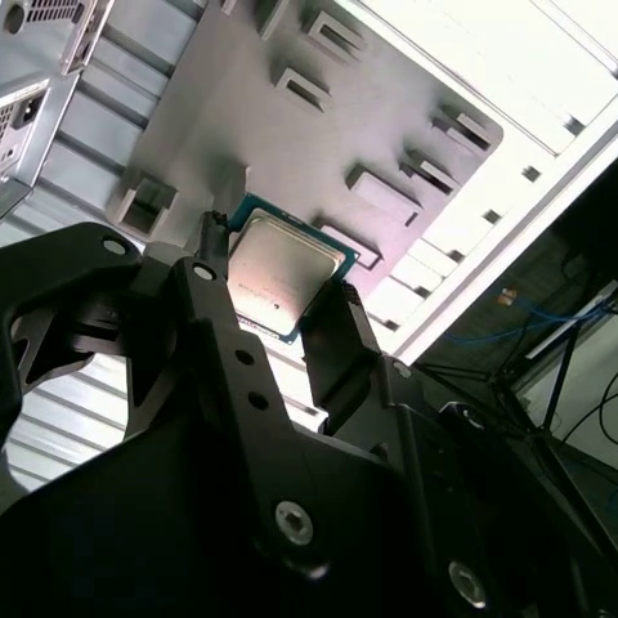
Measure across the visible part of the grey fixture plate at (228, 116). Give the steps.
Actual size ≈ 21.4 cm
Edges: (174, 72), (411, 243)
Apparent size = √((411 − 174)² + (243 − 72)²) = 292 px
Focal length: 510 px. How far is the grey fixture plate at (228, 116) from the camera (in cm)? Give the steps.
Distance from the camera = focal length × actual size / apparent size = 510 × 21.4 / 292 = 37.4 cm
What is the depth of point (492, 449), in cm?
10.8
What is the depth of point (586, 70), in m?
0.336
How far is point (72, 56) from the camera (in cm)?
28.6
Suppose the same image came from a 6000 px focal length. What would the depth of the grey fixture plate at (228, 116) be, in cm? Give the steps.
Distance from the camera = focal length × actual size / apparent size = 6000 × 21.4 / 292 = 439.7 cm
